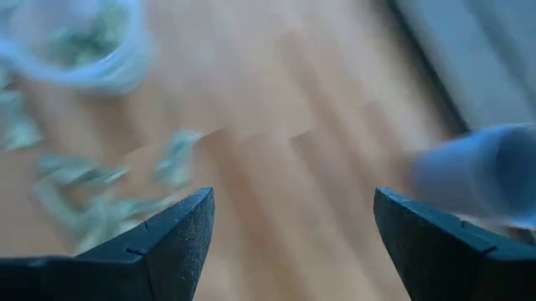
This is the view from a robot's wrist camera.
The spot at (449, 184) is 0.06 metres above the tabletop.
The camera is 0.29 metres above the tabletop.
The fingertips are 0.18 metres off the tabletop.
